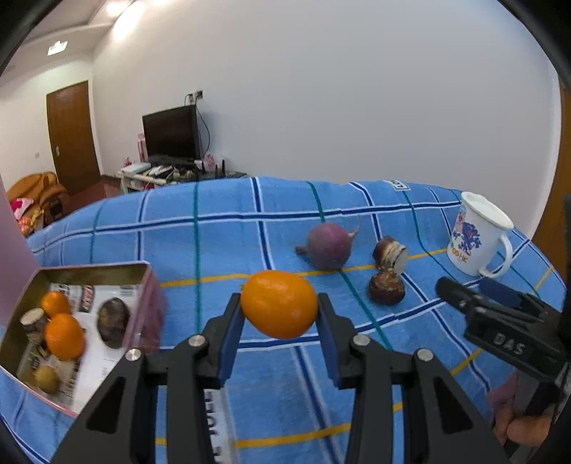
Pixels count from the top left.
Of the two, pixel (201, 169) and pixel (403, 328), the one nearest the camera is pixel (403, 328).
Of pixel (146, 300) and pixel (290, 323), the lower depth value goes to pixel (290, 323).
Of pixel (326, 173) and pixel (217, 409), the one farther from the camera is pixel (326, 173).
